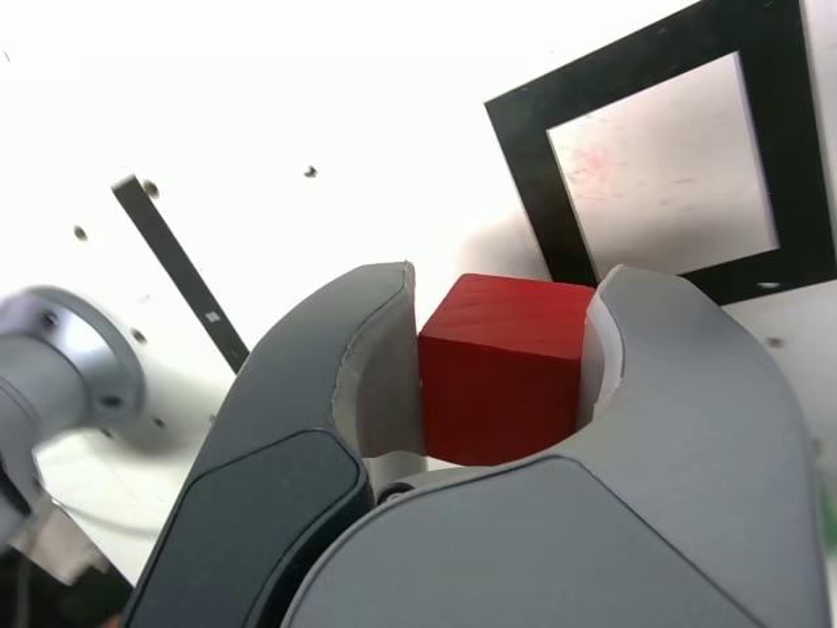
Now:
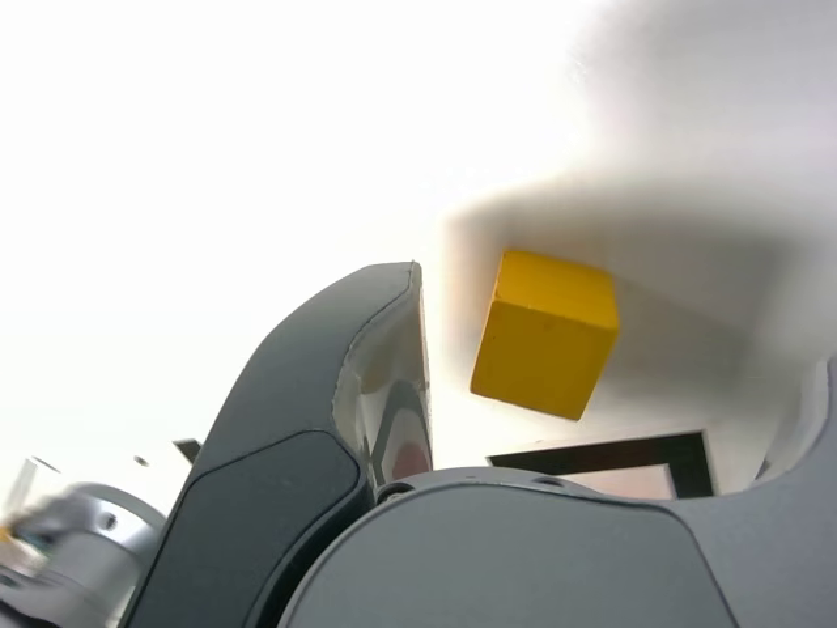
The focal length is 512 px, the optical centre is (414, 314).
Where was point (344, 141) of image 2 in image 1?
out of view
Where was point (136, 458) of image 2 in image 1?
[75, 229]
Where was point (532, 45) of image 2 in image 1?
out of view
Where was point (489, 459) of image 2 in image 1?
[487, 108]
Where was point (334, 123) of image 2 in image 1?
out of view
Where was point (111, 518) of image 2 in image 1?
[50, 315]
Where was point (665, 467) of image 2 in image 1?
[734, 55]
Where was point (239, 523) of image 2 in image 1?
on the gripper
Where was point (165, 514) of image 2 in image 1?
[117, 321]
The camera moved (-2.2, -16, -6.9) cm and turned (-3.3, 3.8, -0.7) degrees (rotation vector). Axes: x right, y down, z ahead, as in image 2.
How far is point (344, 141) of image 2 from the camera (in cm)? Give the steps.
In image 1: out of view, so can't triangulate
Depth ≈ 18.8 cm
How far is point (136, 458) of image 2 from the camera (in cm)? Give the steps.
In image 1: (75, 229)
Lens distortion: small
With the camera's turn undone = (75, 229) rotated by (3.3, -3.8, 0.7) degrees = (21, 189)
Shift in y = 189 - 458 = -269 px
Pixels from centre = 189 - 314 = -125 px
Depth = (focal length * move down - pixels from centre * move ahead) / shift = (512 * (-16) - (-125) * (-6.9)) / (-269) = (-8192 - 862.5) / (-269) = -9054.5 / (-269) = 33.7 cm
